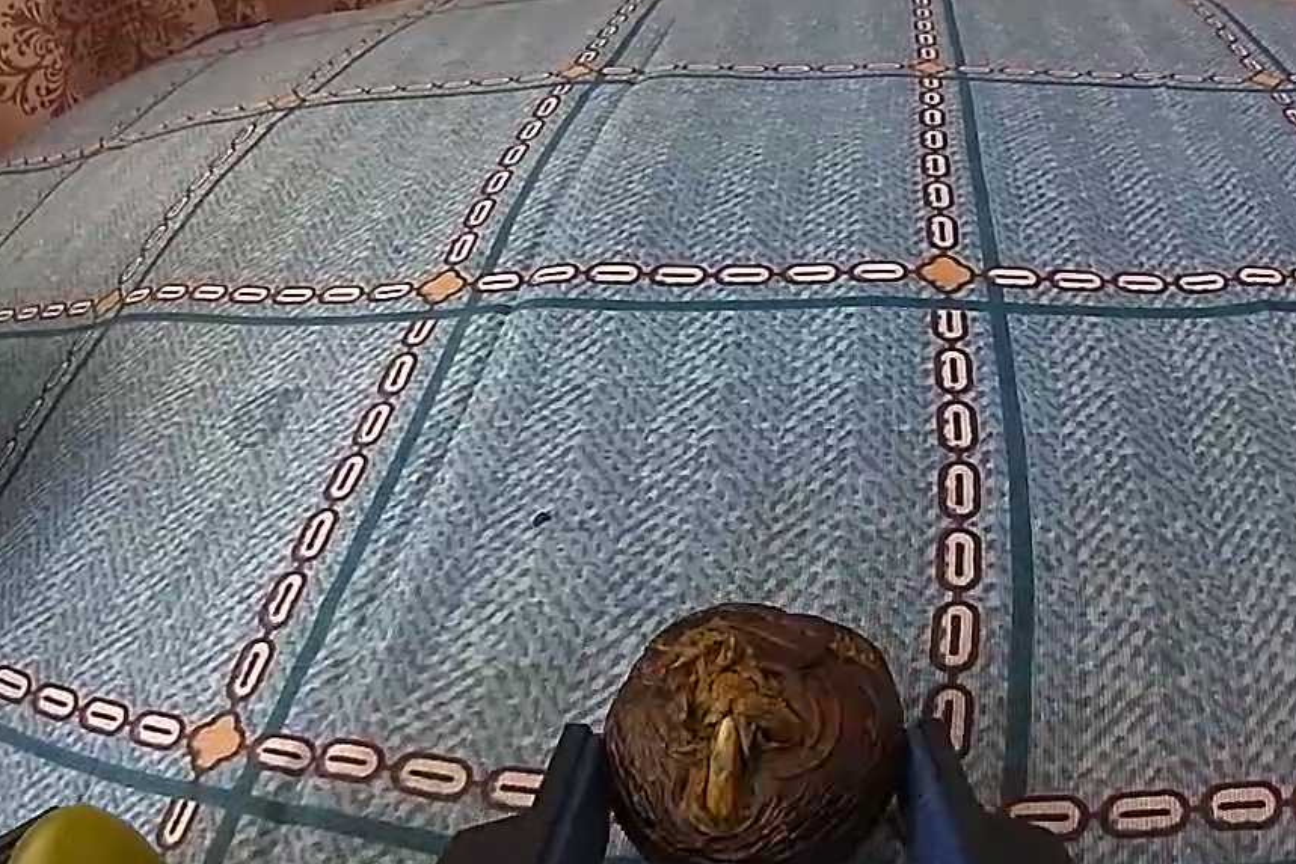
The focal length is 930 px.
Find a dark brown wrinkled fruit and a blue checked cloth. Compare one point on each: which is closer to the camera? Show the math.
Dark brown wrinkled fruit: at (756, 747), depth ≈ 10.8 cm
Blue checked cloth: at (1216, 453), depth ≈ 17.1 cm
Compare the depths: 10.8 < 17.1
Closer: dark brown wrinkled fruit
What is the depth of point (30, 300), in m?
0.255
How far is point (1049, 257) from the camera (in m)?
0.215
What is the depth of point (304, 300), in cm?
23.2
